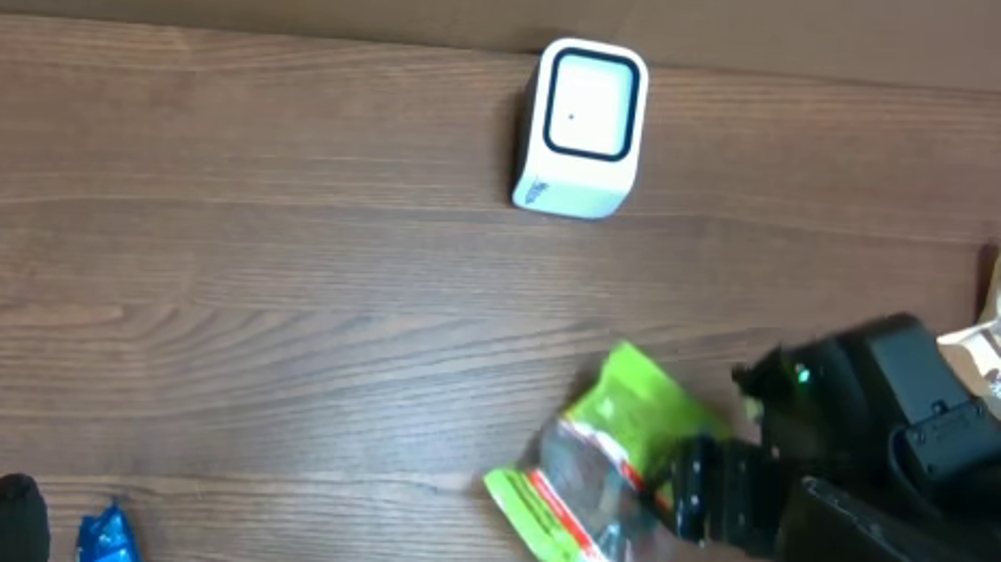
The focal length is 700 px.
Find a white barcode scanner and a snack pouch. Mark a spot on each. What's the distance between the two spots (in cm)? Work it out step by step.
White barcode scanner: at (590, 82), depth ~ 55.1 cm
Snack pouch: at (571, 504), depth ~ 50.1 cm
Gap in the image plane ~ 31.7 cm
Depth gap = 55.1 - 50.1 = 5.0 cm
Distance = sqrt(gap in the image plane**2 + depth gap**2) = sqrt(31.7**2 + 5.0**2) = 32.1 cm
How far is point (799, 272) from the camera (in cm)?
61.9
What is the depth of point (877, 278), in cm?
62.9
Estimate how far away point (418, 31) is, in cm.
63.0
